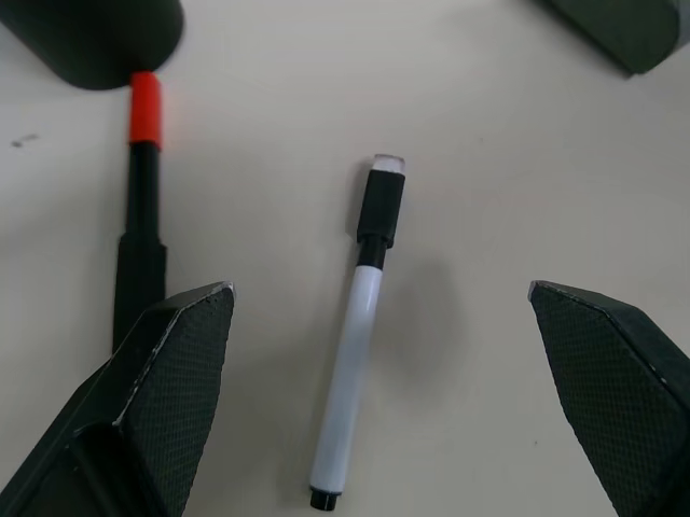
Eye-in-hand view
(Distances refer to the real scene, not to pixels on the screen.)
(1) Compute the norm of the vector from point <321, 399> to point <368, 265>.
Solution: Around 1.7 in, point to point.
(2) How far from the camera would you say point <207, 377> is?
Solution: Estimated at 3.3 in.
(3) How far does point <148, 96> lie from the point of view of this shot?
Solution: 6.3 in from the camera.
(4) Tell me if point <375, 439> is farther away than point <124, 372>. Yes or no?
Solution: Yes.
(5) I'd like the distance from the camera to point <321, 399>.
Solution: Approximately 5.1 in.
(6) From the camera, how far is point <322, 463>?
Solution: Maybe 4.7 in.
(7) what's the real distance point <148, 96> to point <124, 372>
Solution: roughly 5.3 in
